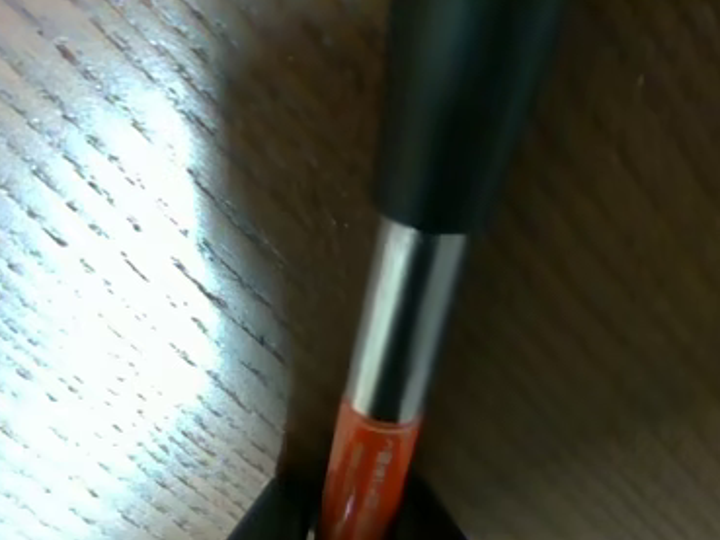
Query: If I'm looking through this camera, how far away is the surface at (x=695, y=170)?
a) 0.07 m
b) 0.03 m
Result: a)
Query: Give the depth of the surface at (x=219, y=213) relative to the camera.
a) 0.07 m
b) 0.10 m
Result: a)
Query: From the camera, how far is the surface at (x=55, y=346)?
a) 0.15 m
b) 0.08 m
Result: b)
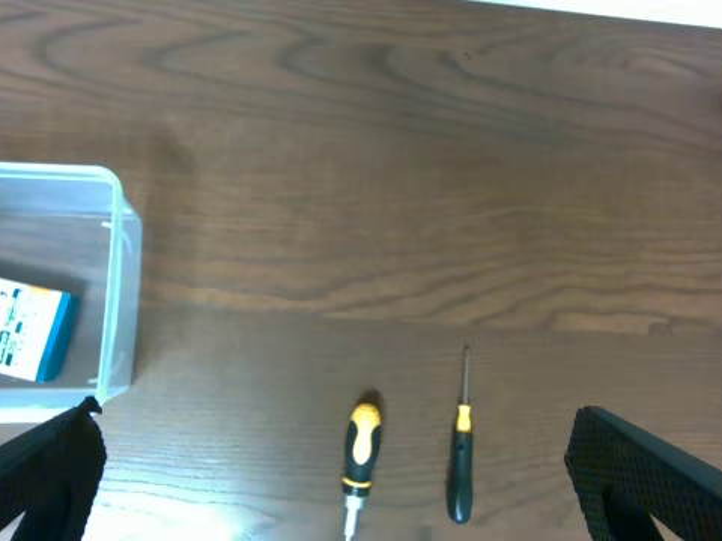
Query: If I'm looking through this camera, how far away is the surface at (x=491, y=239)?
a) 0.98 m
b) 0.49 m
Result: b)
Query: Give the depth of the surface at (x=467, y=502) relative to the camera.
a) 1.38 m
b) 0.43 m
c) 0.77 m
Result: b)
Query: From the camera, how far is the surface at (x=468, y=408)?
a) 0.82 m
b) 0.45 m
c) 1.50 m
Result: b)
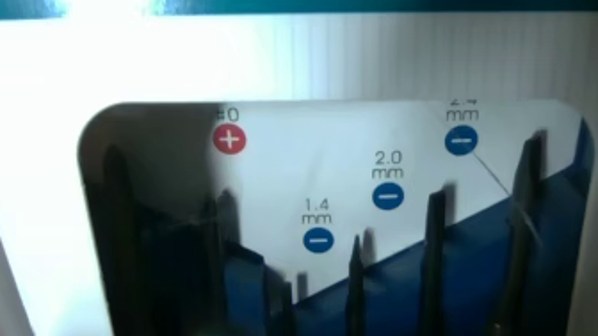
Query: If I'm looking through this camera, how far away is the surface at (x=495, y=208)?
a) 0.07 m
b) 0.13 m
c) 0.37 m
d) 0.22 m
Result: a)
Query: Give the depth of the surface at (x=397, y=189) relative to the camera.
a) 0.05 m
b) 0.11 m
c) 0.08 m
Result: c)
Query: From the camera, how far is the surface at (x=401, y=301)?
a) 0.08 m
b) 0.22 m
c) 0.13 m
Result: a)
